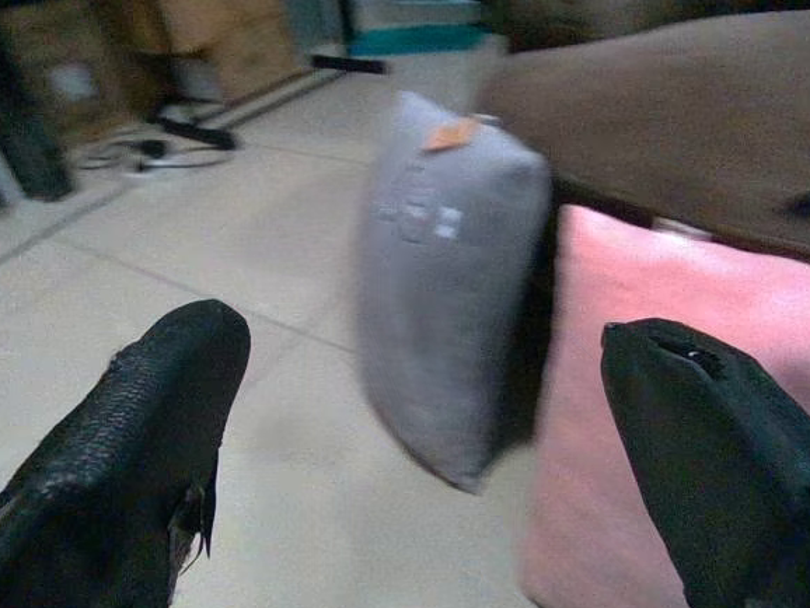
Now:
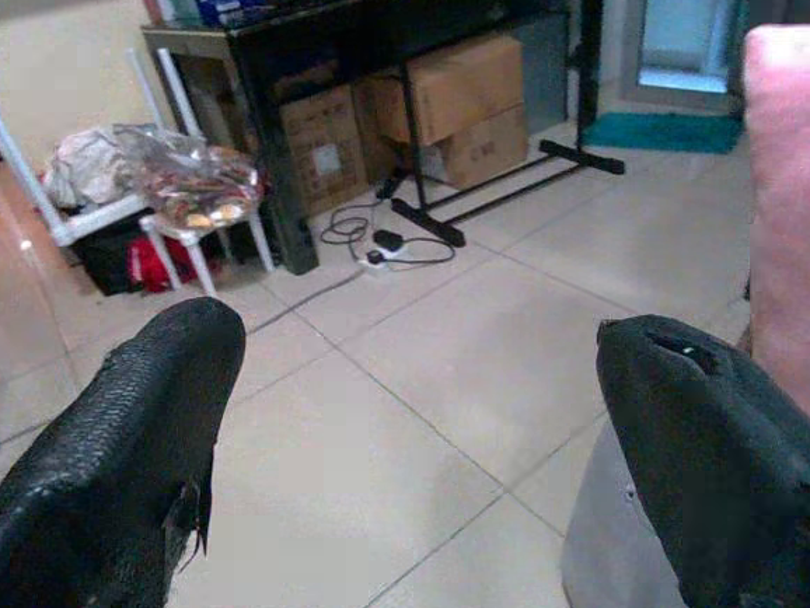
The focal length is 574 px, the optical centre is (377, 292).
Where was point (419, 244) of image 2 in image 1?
[191, 153]
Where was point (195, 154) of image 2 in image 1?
out of view
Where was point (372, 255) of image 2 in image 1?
[137, 165]
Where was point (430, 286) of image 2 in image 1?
[205, 185]
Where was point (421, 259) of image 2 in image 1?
[193, 163]
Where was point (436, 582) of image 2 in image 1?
[231, 430]
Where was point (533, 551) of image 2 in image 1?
[330, 376]
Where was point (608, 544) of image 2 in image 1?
[378, 288]
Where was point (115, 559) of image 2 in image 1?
on the gripper
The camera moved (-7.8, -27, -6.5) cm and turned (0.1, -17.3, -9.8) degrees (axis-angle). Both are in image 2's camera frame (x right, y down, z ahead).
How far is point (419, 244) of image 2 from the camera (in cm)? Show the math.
Same point in image 1: (191, 153)
Lens distortion: small
Without the rotation = (191, 153) rotated by (-0.1, 17.3, 9.8) degrees = (394, 146)
Parallax in y = 146 − 244 = -98 px
Pixels from centre = 146 − 292 = -146 px
Depth = (focal length × move down − pixels from centre × move ahead) ÷ parallax = (574 × (-27) − (-146) × (-6.5)) ÷ (-98) = (-15498 − 949) ÷ (-98) = -16447 ÷ (-98) = 167.8 cm
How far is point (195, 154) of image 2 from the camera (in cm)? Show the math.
Same point in image 1: out of view, so can't triangulate
Estimated depth ≈ 137.4 cm
